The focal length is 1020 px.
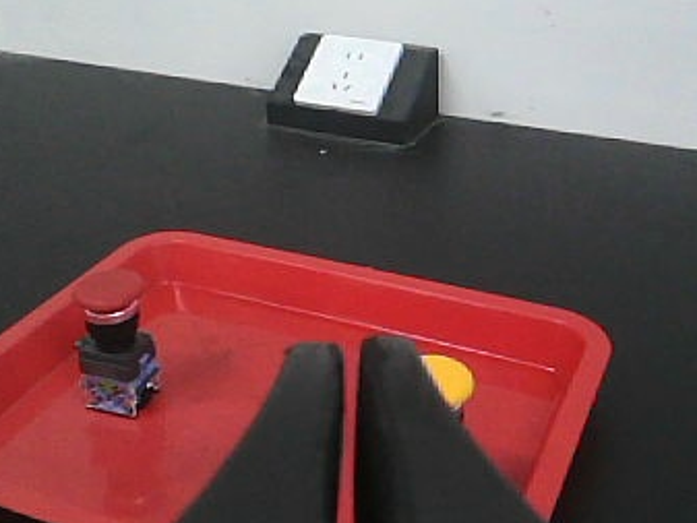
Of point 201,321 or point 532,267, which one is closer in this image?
point 201,321

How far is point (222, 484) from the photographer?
0.286ft

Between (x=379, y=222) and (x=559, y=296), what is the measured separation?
166 mm

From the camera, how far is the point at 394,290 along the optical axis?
0.643 meters

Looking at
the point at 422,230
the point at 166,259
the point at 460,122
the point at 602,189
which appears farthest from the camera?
the point at 460,122

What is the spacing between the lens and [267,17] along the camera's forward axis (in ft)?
3.377

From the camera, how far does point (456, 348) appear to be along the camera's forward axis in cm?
63.3

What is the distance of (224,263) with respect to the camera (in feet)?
2.267

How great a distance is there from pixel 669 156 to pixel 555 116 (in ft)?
0.367

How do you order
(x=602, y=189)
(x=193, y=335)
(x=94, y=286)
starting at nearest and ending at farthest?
(x=94, y=286)
(x=193, y=335)
(x=602, y=189)

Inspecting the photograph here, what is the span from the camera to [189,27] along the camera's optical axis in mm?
1078

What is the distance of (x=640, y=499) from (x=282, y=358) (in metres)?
0.221

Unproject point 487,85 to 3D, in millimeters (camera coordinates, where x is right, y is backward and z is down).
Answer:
(132, -963, -167)

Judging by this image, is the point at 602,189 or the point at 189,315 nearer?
the point at 189,315

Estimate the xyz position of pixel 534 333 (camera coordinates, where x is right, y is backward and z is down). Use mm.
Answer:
(110, -611, 42)

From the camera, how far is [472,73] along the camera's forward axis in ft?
3.157

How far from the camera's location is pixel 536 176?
33.85 inches

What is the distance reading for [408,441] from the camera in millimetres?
93

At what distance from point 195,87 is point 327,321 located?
1.628 feet

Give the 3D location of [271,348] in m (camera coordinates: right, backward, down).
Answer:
(-0.047, -0.638, 0.053)

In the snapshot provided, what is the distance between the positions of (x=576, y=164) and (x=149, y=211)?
1.197 feet

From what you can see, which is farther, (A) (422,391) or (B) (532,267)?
(B) (532,267)

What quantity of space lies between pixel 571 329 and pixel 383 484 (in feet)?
1.706
